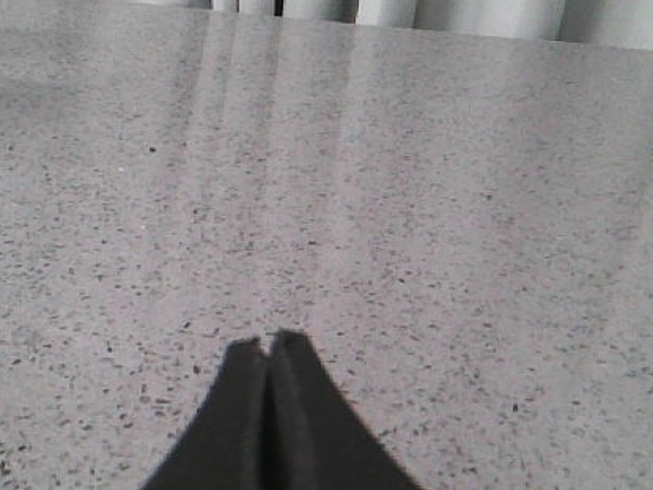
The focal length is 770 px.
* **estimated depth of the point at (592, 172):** 39.5 cm
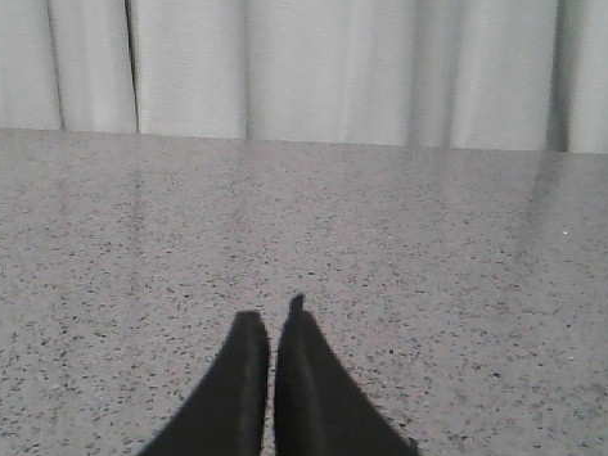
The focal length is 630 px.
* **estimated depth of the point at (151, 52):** 57.6 cm
